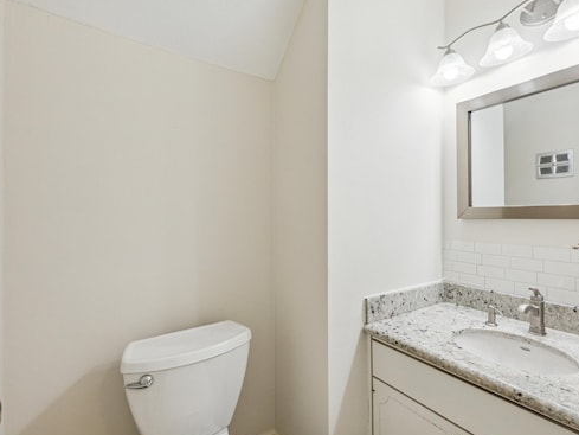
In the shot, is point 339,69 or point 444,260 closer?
point 339,69

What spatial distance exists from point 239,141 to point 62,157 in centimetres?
69

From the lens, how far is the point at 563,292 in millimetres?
1101

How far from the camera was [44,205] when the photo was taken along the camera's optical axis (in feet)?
3.79

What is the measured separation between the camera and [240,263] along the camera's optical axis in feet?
5.02

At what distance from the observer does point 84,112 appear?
47.4 inches

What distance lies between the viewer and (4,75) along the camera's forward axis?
1.10 meters

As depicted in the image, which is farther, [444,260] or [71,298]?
[444,260]

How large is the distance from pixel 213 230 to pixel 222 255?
0.13 m

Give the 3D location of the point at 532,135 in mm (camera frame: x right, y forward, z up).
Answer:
(1032, 1205, 347)

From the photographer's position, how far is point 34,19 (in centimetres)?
113

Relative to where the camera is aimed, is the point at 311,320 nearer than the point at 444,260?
Yes

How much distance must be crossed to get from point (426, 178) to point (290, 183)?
674 mm

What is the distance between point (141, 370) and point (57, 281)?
18.2 inches

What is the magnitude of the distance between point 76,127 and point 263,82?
2.75 feet

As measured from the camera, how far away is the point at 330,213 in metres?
1.15

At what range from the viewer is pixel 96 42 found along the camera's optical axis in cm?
122

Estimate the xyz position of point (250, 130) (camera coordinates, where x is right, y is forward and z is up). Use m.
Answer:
(-0.19, 1.54, 0.44)

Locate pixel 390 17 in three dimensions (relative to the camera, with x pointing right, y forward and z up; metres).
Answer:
(0.45, 1.30, 0.89)

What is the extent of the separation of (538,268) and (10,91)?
81.4 inches

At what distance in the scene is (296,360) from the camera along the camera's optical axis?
1388 mm
